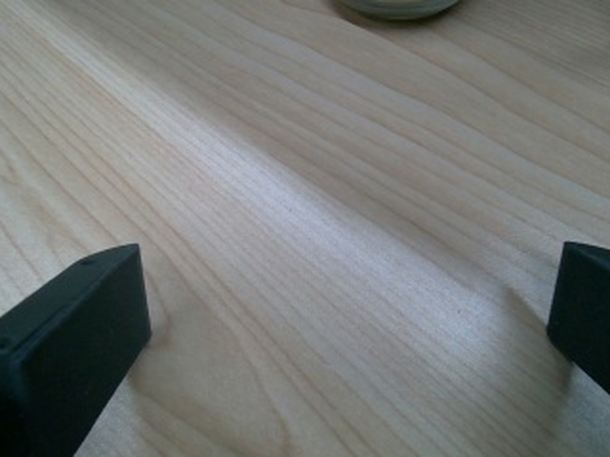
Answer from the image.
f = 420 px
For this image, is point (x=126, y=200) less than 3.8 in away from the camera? No
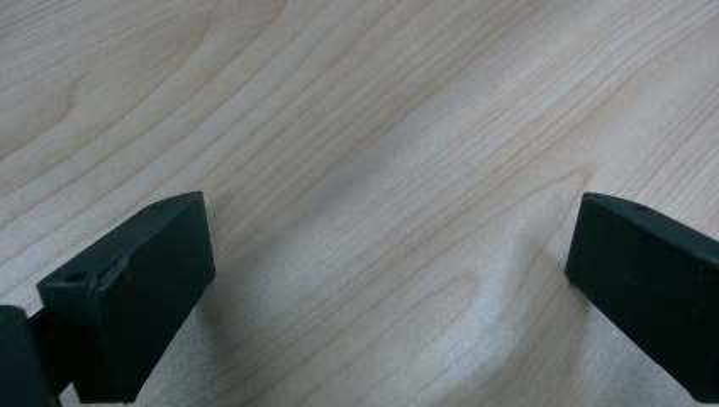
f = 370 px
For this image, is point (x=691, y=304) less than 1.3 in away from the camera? No
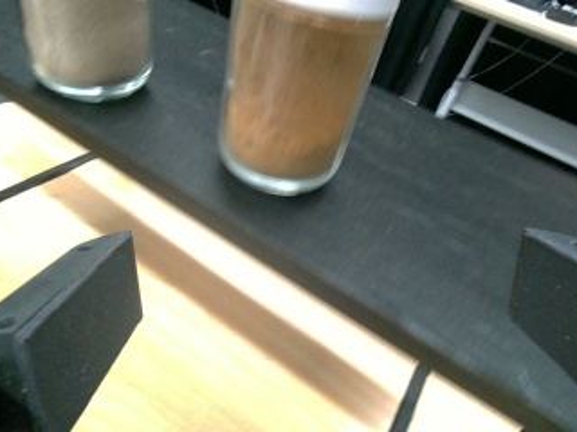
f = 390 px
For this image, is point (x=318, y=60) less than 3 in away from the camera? No
